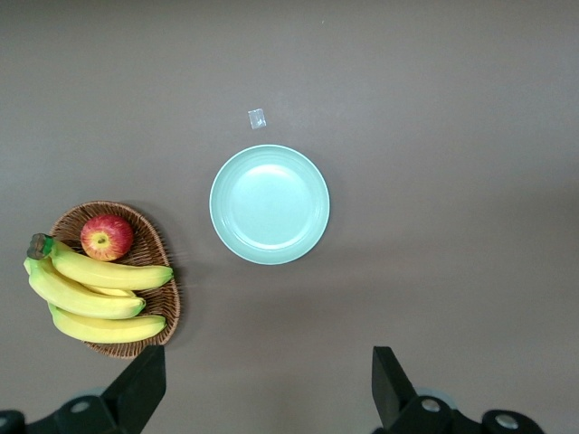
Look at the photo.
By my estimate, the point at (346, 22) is 55.5 cm from the camera.
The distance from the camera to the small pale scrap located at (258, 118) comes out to 58.0 cm.
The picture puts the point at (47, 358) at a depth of 64.8 cm.
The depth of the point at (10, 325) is 64.1 cm.
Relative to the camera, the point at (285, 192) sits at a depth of 58.9 cm.
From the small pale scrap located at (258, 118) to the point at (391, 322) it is 42.1 cm.
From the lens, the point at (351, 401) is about 64.3 cm away.
